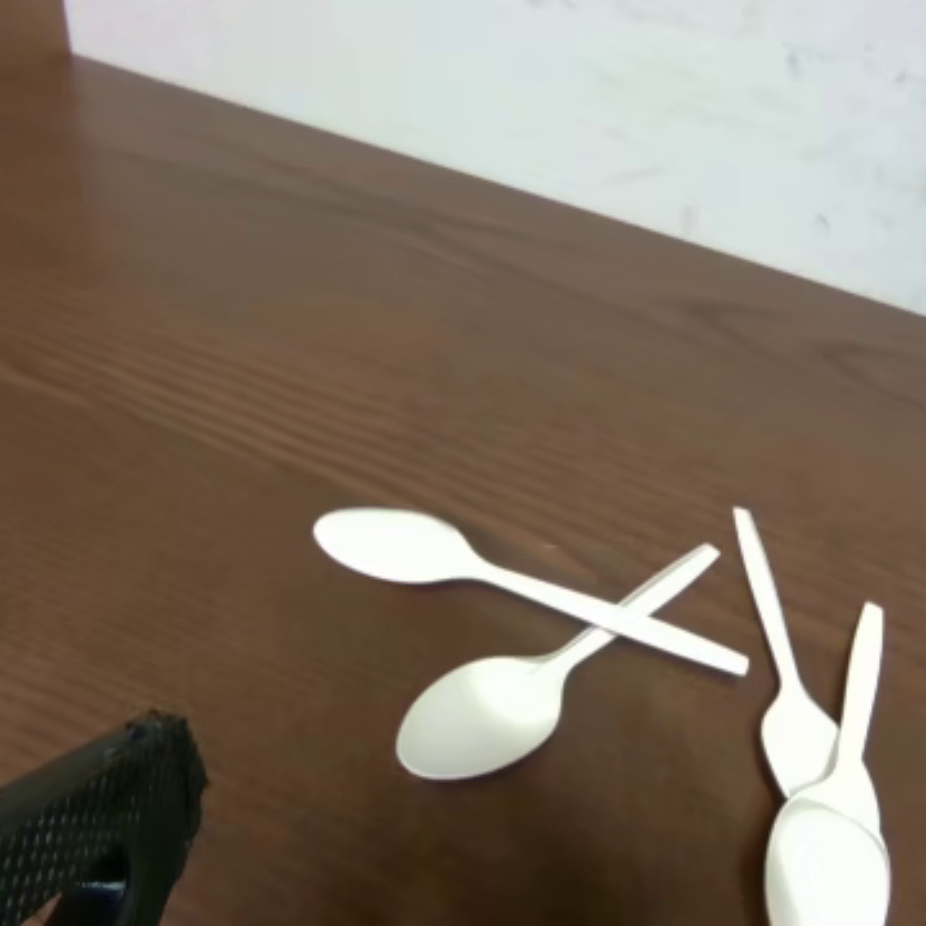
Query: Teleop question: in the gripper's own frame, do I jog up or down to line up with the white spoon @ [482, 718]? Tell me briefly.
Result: Shift down.
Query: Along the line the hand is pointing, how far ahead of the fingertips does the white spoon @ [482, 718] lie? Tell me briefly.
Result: Roughly 5.0 in.
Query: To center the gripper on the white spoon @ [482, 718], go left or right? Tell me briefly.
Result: Left, that's it.
